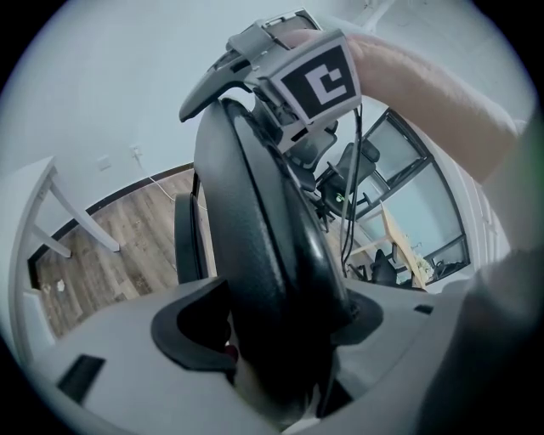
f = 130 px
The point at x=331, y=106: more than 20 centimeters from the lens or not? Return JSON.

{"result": false}

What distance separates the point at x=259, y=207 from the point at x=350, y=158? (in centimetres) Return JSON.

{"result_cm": 172.8}

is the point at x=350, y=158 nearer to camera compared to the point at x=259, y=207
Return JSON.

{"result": false}

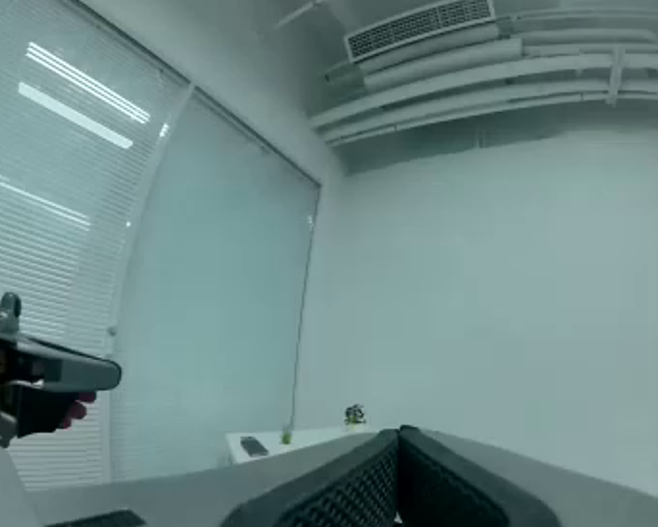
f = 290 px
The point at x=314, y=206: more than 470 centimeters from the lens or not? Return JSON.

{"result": false}

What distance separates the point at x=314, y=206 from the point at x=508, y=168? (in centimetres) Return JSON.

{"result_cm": 144.2}

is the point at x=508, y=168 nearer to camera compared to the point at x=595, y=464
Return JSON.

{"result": false}

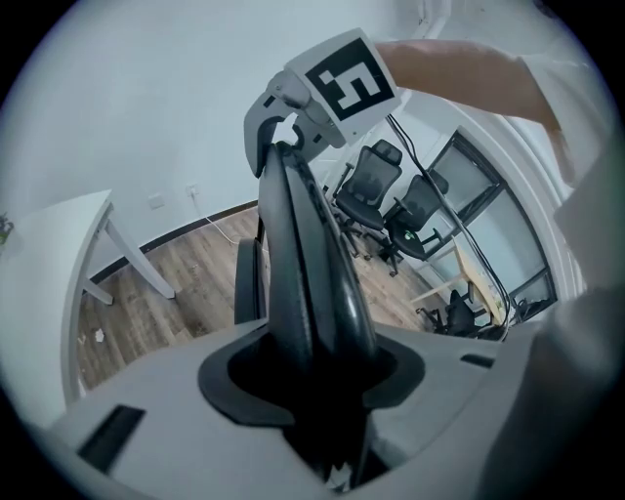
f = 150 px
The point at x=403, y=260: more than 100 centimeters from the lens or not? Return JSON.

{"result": true}

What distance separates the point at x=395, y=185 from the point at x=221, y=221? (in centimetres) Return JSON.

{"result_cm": 202.9}

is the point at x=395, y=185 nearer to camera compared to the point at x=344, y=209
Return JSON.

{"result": false}

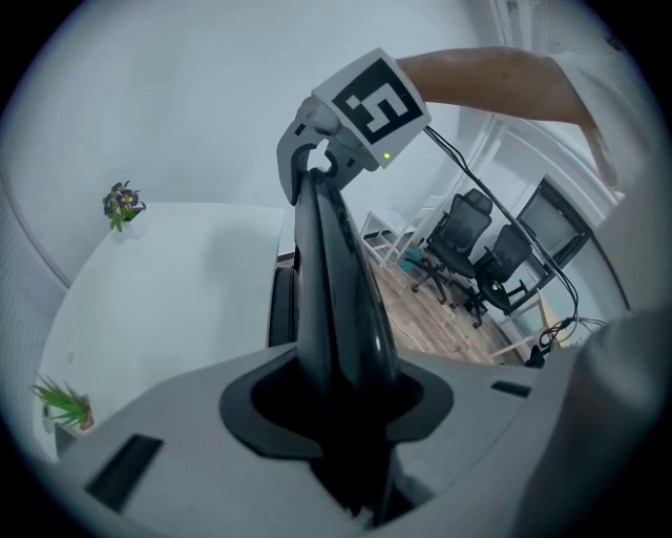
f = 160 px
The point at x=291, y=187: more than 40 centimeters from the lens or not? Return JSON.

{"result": false}

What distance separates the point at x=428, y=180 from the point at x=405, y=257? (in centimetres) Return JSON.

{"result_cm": 106.9}

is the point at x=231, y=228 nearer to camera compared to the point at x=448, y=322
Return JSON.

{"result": true}

